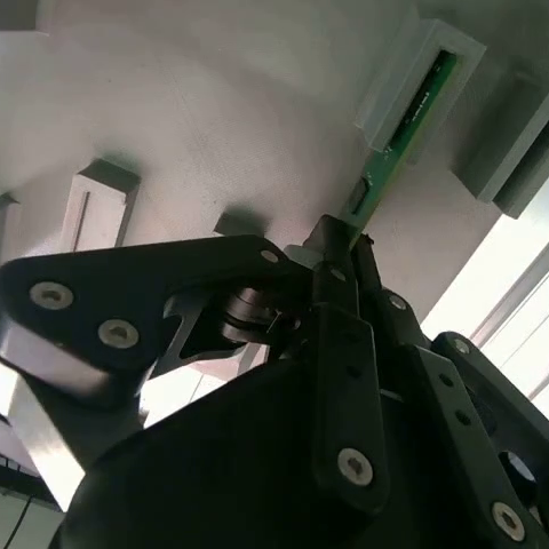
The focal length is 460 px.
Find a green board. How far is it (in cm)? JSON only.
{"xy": [382, 168], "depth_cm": 13.3}
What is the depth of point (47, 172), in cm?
15.4
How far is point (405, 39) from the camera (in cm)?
13.1
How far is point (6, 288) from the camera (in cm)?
7.1
